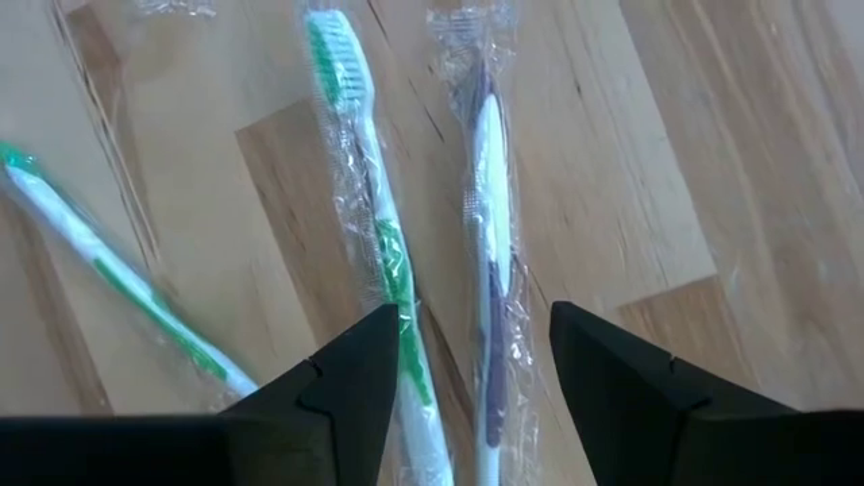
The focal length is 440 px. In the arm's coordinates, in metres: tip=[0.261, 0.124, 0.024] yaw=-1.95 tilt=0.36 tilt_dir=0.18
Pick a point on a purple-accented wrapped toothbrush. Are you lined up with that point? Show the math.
Purple-accented wrapped toothbrush: pixel (489, 270)
Going straight down, the gripper lands at: (492, 297)
Error right in the image ≈ -0.001 m
Error up in the image ≈ 0.008 m
Image right, in the arm's axes = (cos(yaw), sin(yaw)) = (cos(-1.95), sin(-1.95)) = (-0.370, -0.929)
Image up, in the arm's axes = (-sin(yaw), cos(yaw)) = (0.929, -0.370)
Move = error right × image right + error up × image up = -0.001 × (-0.370, -0.929) + 0.008 × (0.929, -0.370) = (0.008, -0.002) m
New position = tip + move = (0.261, 0.124) + (0.008, -0.002) = (0.269, 0.122) m
Length of the move = √(0.008² + (-0.002)²) = 0.008 m
Lined up (within 0.02 m)? 0.008 < 0.02, so yes
